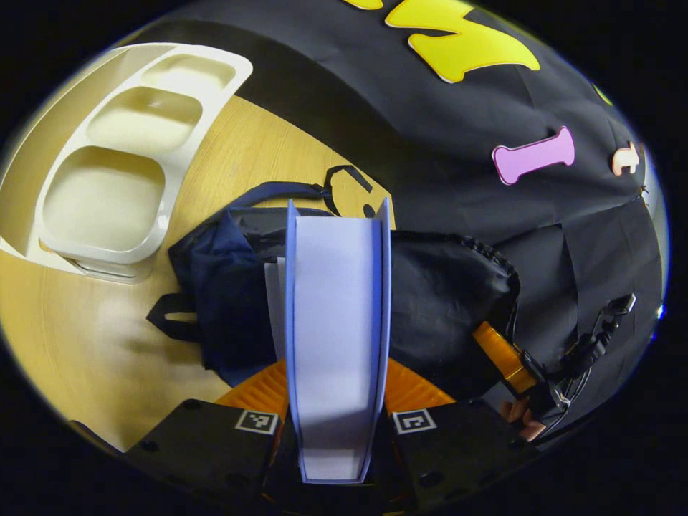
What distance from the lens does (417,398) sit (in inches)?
3.10

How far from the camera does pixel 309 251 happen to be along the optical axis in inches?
3.59

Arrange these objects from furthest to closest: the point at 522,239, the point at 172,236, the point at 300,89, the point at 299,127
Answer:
the point at 522,239, the point at 299,127, the point at 300,89, the point at 172,236

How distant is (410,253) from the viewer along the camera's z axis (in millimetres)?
226

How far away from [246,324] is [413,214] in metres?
0.597

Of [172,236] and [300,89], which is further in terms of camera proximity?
[300,89]

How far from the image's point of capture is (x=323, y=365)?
0.084 m

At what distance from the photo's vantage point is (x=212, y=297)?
0.207 metres

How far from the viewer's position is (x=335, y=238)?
91 millimetres

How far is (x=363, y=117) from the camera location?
38.2 cm

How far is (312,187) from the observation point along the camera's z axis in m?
0.390

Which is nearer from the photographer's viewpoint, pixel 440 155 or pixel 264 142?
pixel 264 142

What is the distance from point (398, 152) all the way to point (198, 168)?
1.409 ft

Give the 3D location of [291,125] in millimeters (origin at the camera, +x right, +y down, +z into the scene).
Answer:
(-108, -320, 395)

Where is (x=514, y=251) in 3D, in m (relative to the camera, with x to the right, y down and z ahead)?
(0.546, -0.027, 0.579)

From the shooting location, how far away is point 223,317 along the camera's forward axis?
20.9 centimetres

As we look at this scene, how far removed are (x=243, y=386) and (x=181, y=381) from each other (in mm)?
177

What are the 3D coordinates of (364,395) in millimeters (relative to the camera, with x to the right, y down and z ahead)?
(10, 68, 82)

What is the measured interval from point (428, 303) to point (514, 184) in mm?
543

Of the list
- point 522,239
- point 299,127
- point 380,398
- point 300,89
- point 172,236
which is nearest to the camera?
point 380,398

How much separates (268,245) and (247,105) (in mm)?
332

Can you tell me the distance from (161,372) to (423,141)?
25.00 inches
